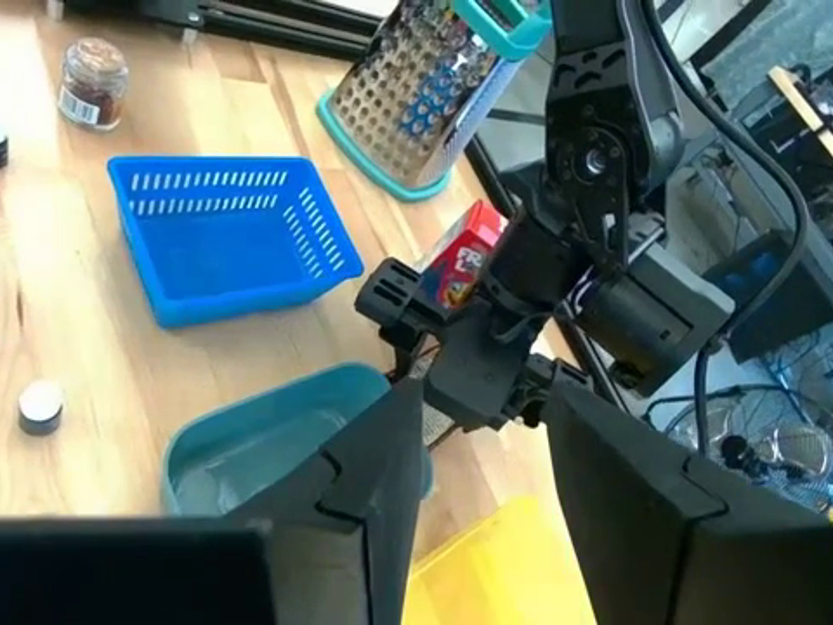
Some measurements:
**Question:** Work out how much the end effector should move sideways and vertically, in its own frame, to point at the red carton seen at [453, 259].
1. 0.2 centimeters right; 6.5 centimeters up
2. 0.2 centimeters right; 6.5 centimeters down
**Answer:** 2

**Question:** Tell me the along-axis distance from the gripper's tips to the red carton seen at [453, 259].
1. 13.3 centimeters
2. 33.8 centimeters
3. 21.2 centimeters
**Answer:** 2

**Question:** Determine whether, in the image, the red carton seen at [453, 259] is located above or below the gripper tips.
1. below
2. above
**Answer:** 2

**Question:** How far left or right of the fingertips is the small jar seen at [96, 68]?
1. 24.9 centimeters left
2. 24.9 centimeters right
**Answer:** 1

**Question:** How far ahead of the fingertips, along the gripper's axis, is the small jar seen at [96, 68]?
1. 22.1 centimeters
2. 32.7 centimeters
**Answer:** 2

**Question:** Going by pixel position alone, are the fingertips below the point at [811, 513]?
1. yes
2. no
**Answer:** 2

